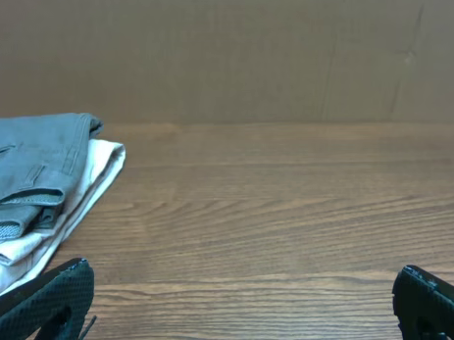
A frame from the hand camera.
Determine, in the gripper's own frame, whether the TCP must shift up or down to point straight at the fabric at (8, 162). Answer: Down.
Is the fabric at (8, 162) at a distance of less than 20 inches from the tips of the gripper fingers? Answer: Yes.
